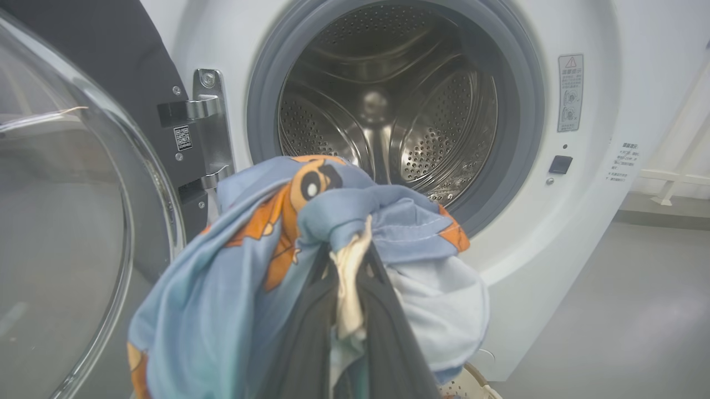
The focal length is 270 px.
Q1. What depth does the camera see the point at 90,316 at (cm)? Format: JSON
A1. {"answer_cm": 19.5}

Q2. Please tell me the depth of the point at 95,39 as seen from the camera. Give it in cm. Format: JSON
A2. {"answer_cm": 15.9}

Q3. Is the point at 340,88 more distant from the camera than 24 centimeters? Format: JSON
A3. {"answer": true}

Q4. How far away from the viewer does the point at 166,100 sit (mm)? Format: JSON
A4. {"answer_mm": 222}

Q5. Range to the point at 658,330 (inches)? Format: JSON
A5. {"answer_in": 27.7}

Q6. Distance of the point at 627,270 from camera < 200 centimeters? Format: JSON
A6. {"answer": true}

